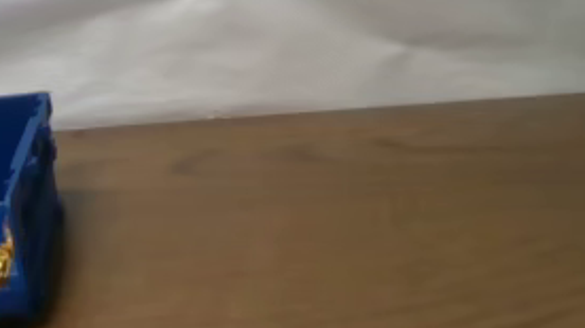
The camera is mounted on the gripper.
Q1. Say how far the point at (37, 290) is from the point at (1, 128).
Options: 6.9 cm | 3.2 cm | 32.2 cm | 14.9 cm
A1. 14.9 cm

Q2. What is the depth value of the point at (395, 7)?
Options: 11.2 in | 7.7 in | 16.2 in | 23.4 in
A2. 23.4 in

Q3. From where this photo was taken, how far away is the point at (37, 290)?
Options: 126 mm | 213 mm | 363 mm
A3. 363 mm

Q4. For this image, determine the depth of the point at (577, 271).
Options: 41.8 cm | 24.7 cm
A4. 41.8 cm

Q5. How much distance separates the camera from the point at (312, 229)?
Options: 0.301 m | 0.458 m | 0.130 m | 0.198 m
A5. 0.458 m

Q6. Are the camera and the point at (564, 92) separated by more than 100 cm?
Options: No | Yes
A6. No

